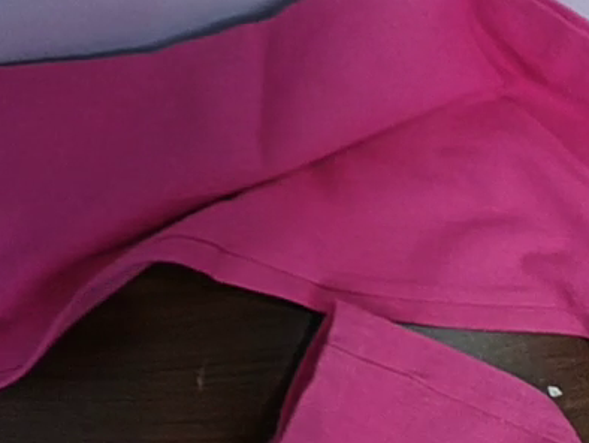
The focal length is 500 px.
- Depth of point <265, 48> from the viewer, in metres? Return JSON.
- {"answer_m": 0.240}
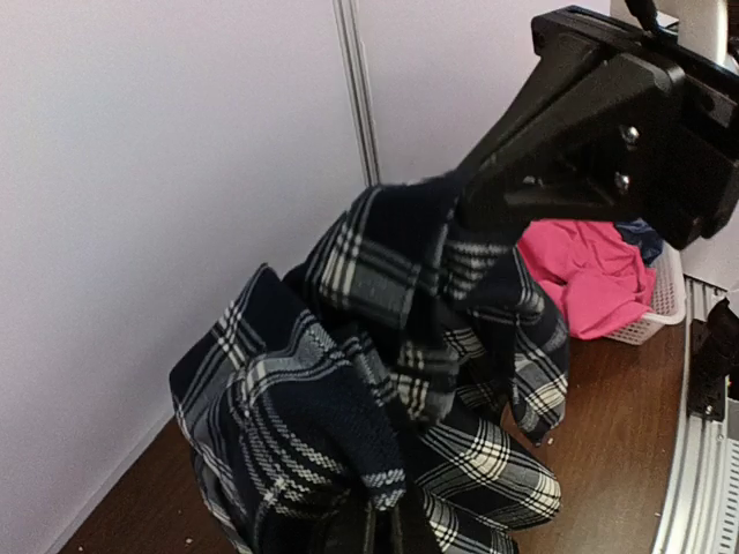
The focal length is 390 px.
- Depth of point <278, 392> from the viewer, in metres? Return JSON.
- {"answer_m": 0.090}
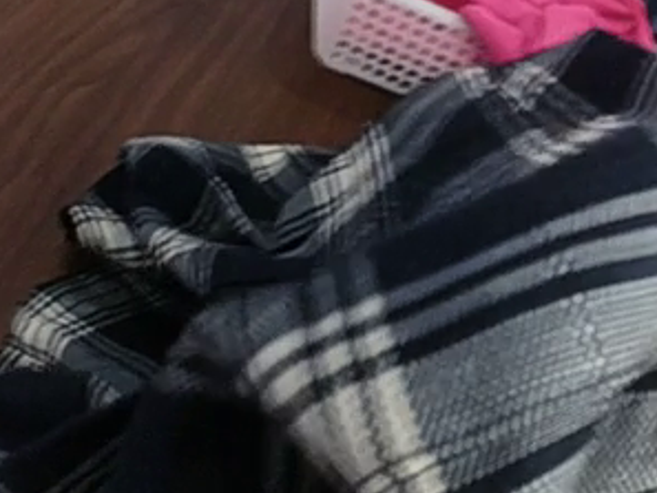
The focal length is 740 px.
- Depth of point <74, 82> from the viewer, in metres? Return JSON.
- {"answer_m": 0.454}
